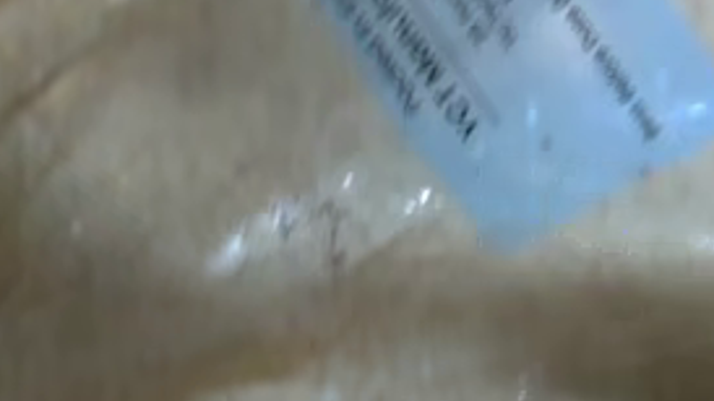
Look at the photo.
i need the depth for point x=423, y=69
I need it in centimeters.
Point x=423, y=69 has a depth from the camera of 10.7 centimeters.
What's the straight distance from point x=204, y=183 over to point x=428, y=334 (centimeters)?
A string stretched from point x=204, y=183 to point x=428, y=334 would measure 3.6 centimeters.
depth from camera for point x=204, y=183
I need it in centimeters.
From the viewpoint of this photo, point x=204, y=183 is 11.5 centimeters away.
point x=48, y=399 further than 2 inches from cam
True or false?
true
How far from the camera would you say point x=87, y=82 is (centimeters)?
The camera sees point x=87, y=82 at a depth of 12.4 centimeters.
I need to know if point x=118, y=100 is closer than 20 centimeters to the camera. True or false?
true
